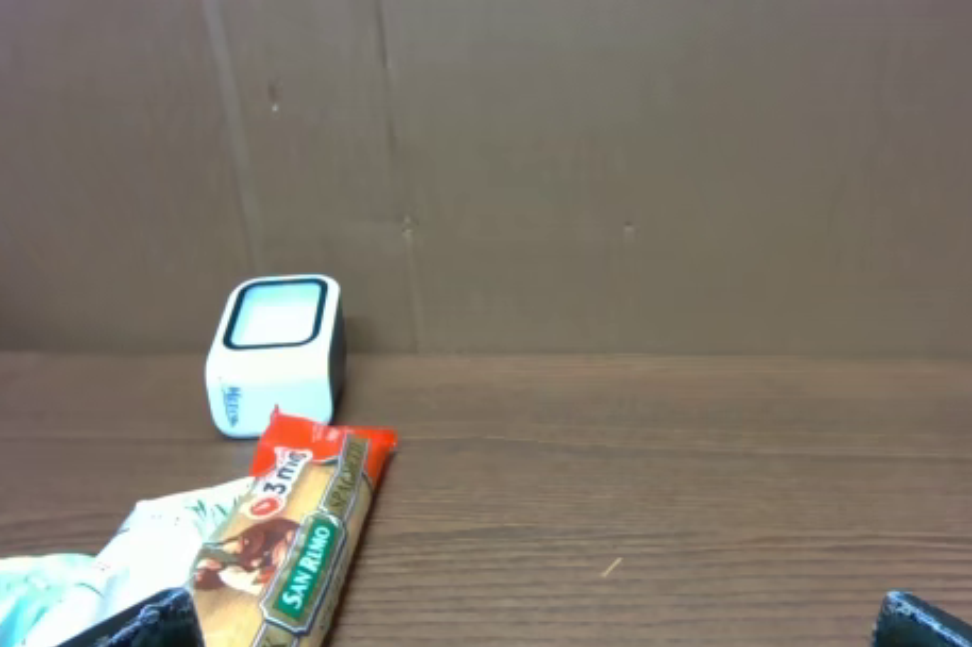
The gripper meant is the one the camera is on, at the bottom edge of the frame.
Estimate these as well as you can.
left or right of the jaws: the packet at (271,567)
Reply in plain English. Left for the packet at (271,567).
